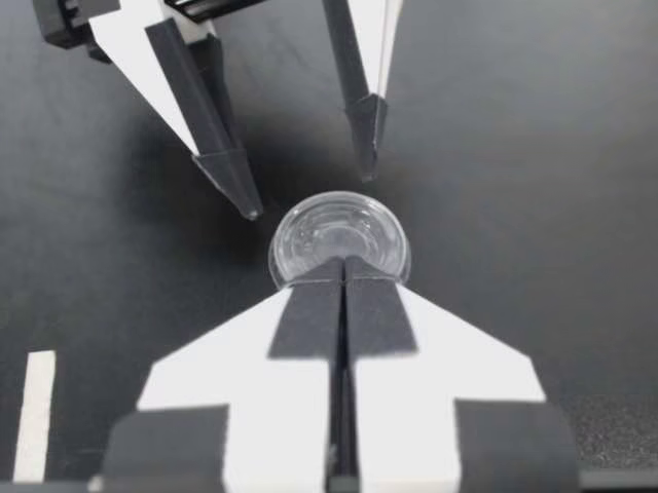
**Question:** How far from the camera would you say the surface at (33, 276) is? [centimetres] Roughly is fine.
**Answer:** ~23 centimetres

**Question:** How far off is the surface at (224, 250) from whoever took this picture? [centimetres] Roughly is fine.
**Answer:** ~24 centimetres

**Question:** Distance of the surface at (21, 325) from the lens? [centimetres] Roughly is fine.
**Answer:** ~22 centimetres

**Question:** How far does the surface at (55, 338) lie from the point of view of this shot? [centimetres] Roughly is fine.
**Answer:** ~22 centimetres

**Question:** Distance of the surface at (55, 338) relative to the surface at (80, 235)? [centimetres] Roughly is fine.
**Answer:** ~4 centimetres

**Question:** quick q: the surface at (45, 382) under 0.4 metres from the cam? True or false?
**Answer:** true

